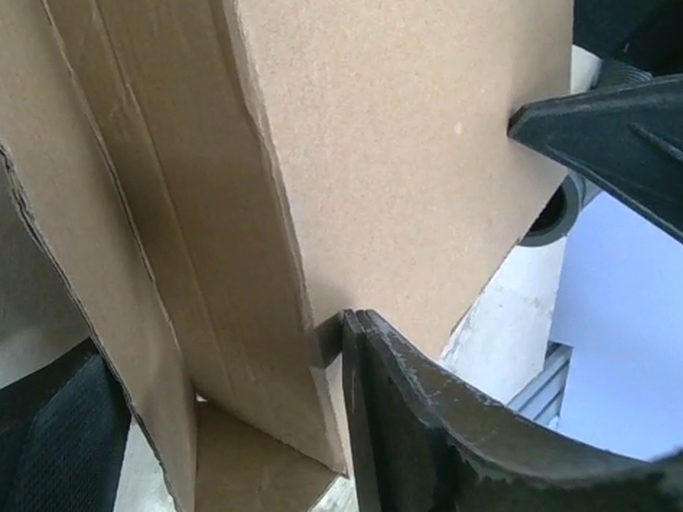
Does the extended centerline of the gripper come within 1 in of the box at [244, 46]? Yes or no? No
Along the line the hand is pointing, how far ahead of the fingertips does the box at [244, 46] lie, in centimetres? Around 1.0 cm
